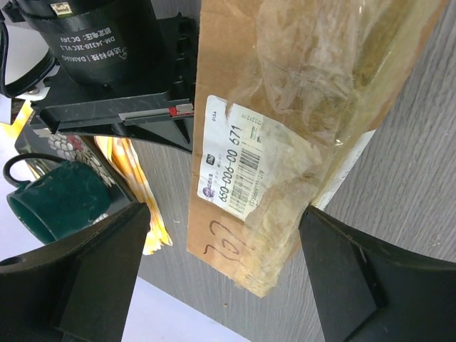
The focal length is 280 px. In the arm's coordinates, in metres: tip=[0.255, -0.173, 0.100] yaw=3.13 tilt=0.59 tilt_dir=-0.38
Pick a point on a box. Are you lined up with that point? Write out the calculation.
Box: at (300, 80)
Going straight down, the gripper lands at: (229, 198)
Offset right in the picture ~ 0.027 m
Offset up in the picture ~ 0.071 m
Picture right, in the arm's axes = (cos(yaw), sin(yaw)) = (cos(3.13), sin(3.13)) = (-1.000, 0.012)
Picture up, in the arm's axes = (-sin(yaw), cos(yaw)) = (-0.012, -1.000)
Move = offset right * picture right + offset up * picture up = 0.027 * (-1.000, 0.012) + 0.071 * (-0.012, -1.000) = (-0.028, -0.071) m
New position = tip + move = (0.255, -0.173) + (-0.028, -0.071) = (0.227, -0.244) m
Distance to move = sqrt((-0.028)**2 + (-0.071)**2) = 0.076 m
Lined up (within 0.02 m)? 0.076 >= 0.02, so no
